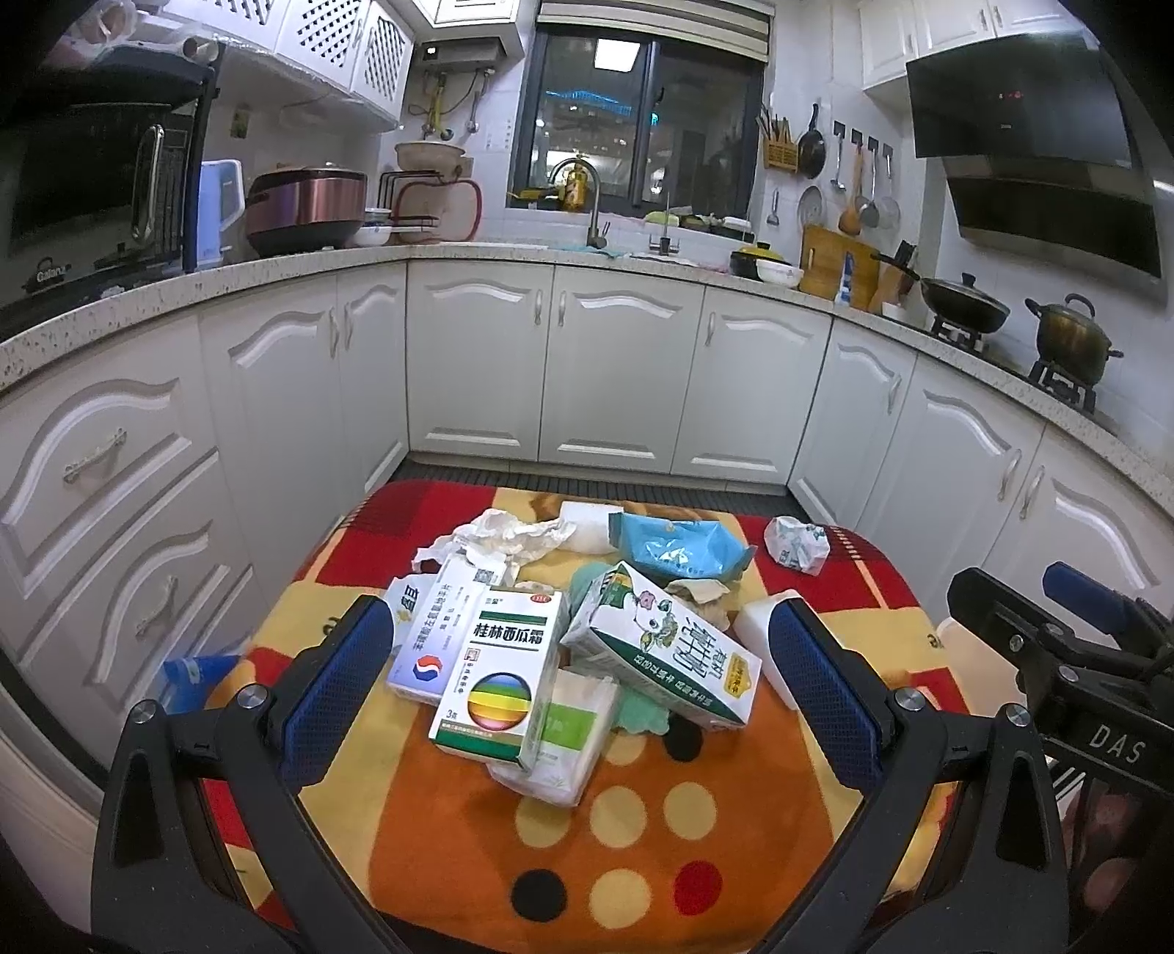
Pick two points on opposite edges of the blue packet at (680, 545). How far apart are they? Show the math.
True size: about 4.4 cm
Edges: (678, 578), (683, 521)
Size in the image = sqrt((683 - 678)^2 + (578 - 521)^2) = 57 px
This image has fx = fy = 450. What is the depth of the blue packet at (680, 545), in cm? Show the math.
Distance = focal length * true size / size in the image = 450 * 4.4 / 57 = 34.7 cm
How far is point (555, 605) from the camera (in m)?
0.250
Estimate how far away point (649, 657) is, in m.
0.220
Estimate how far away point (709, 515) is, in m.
0.473
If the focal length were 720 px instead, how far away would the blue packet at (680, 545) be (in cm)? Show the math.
Distance = focal length * true size / size in the image = 720 * 4.4 / 57 = 55.6 cm
